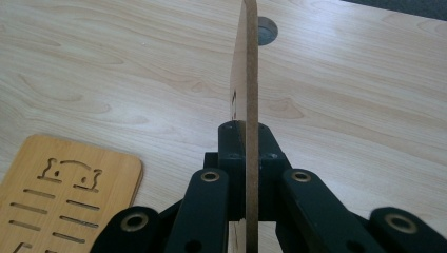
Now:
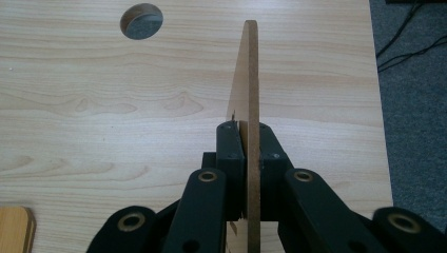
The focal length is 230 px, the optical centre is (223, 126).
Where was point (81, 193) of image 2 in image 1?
[185, 160]
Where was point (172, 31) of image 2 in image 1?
[284, 45]
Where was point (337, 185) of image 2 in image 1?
[419, 215]
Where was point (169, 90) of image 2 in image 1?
[275, 93]
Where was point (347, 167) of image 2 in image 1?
[431, 201]
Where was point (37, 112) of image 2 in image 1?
[159, 83]
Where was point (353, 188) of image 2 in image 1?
[436, 222]
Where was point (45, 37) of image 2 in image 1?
[175, 25]
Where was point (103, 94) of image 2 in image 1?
[217, 82]
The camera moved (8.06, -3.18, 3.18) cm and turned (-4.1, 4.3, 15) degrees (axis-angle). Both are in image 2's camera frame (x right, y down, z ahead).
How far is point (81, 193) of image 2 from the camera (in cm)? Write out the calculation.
Same point in image 1: (185, 160)
Lens distortion: small
Without the rotation = (185, 160) rotated by (4.1, -4.3, -15) degrees = (176, 155)
Shift in x = 176 − 81 = 95 px
Pixels from centre = 176 − 223 = -47 px
Depth = (focal length × move right − pixels from centre × move ahead) ÷ shift = (230 × 8.06 − (-47) × 3.18) ÷ 95 = (1853.8 − (-149.46)) ÷ 95 = 2003.26 ÷ 95 = 21.1 cm
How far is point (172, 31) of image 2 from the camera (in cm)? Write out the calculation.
Same point in image 1: (284, 45)
Lens distortion: small
Without the rotation = (284, 45) rotated by (4.1, -4.3, -15) degrees = (242, 16)
Shift in x = 242 − 172 = 70 px
Pixels from centre = 242 − 223 = 19 px
Depth = (focal length × move right − pixels from centre × move ahead) ÷ shift = (230 × 8.06 − 19 × 3.18) ÷ 70 = (1853.8 − 60.42) ÷ 70 = 1793.38 ÷ 70 = 25.6 cm
